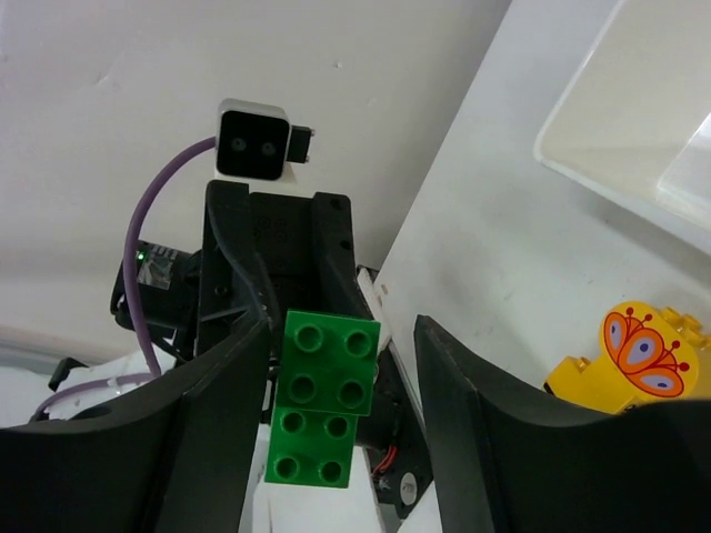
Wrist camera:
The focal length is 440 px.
1. Left or right: which lateral move takes the gripper toward the yellow-orange lego located at (656,358)?
Right.
2. If the gripper's fingertips can go 2 cm, is the green brick located at (312,443) close enough to reach in a straight line? Return a boolean.
False
3. Answer farther or closer: relative to the camera, which way must the white tray located at (626,132) move to reach the green brick located at (312,443)?
Closer.
4. So in this frame, is the gripper off to the left or the right of the white tray located at (626,132)?
Left.
5. For moving the white tray located at (626,132) to the green brick located at (312,443), state the direction in the image: up or down.
Down.
6. is the yellow-orange lego located at (656,358) closer to the camera than the green brick located at (312,443) or farther? one word please
Farther.
7. Going by the picture alone, is the white tray located at (626,132) up or down from the yellow-orange lego located at (656,358)? One word.
Up.
